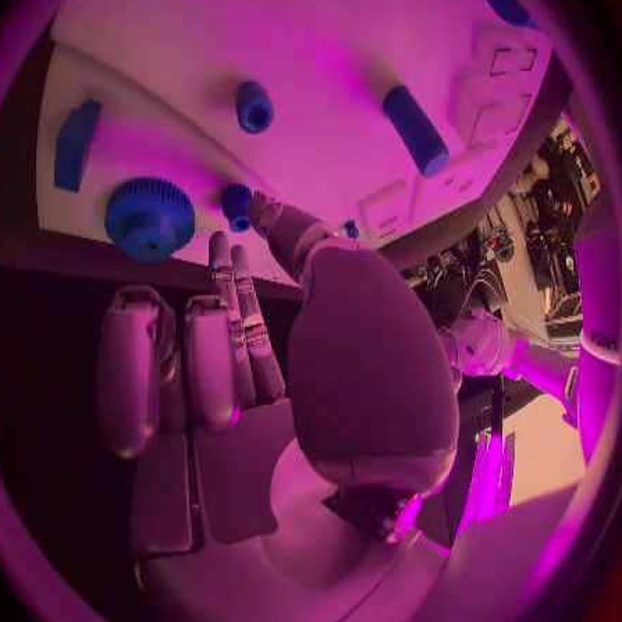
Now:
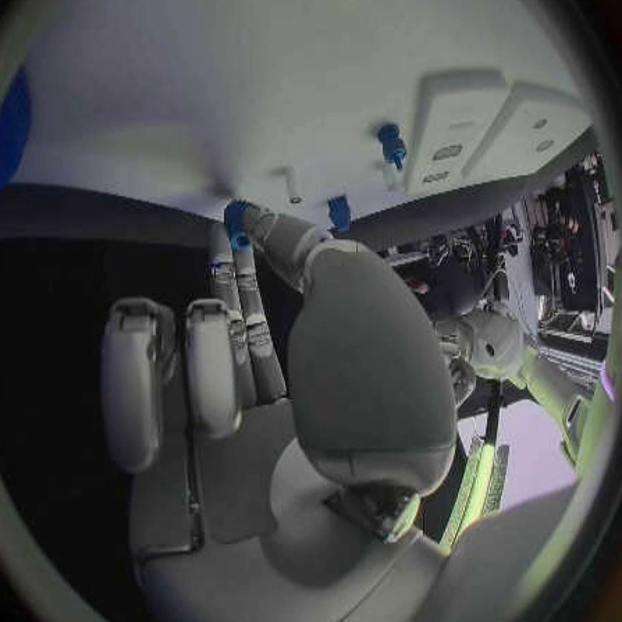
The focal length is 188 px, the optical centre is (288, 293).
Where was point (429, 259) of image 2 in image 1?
[427, 281]
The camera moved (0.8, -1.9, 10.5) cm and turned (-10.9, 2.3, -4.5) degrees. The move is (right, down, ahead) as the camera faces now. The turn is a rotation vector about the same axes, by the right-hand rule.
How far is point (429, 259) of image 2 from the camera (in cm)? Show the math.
In image 1: (427, 281)
Lens distortion: too large to triangulate
Estimated depth: about 121.5 cm
